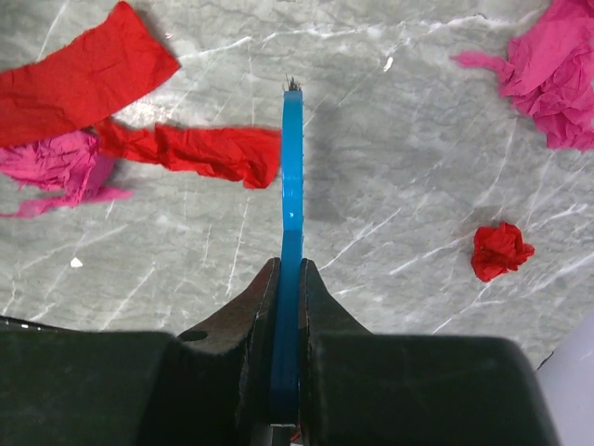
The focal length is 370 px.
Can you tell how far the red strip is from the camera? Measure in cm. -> 23.6 cm
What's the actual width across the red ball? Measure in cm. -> 3.9 cm
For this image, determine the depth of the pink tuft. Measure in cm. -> 22.3 cm
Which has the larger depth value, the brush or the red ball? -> The red ball
